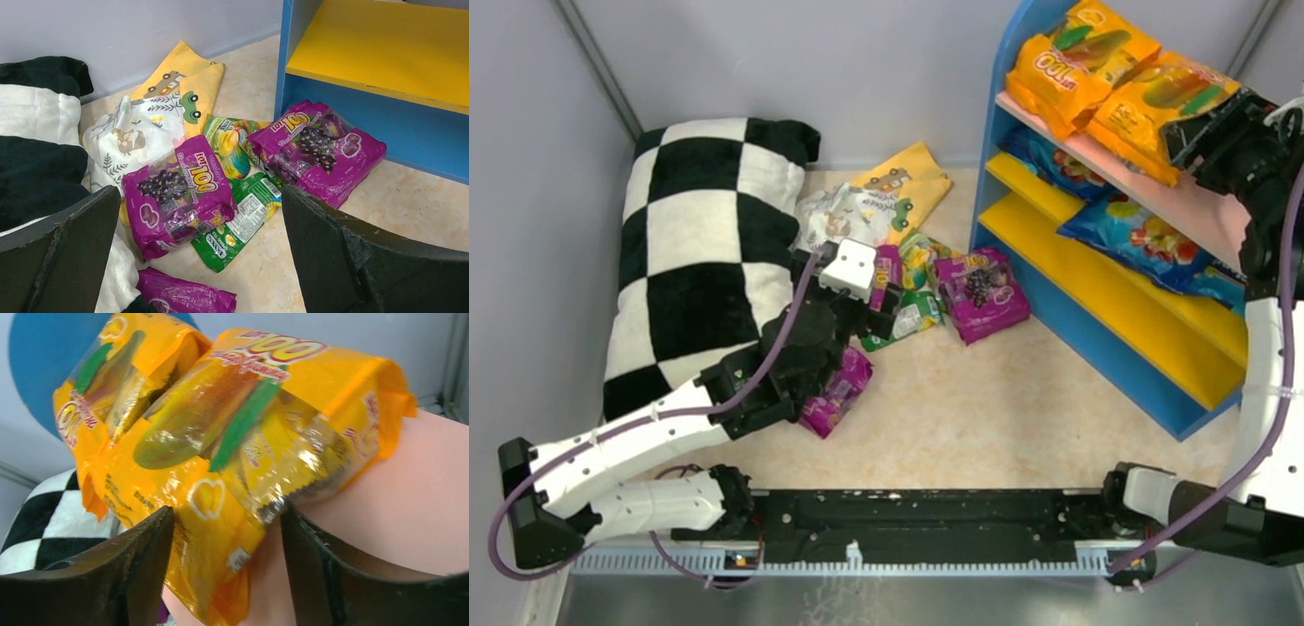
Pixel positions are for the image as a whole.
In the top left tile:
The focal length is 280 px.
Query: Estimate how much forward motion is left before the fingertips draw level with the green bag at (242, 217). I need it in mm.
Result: 117 millimeters
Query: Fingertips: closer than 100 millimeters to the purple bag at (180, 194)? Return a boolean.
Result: false
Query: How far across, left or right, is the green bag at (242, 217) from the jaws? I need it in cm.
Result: right by 6.2 centimeters
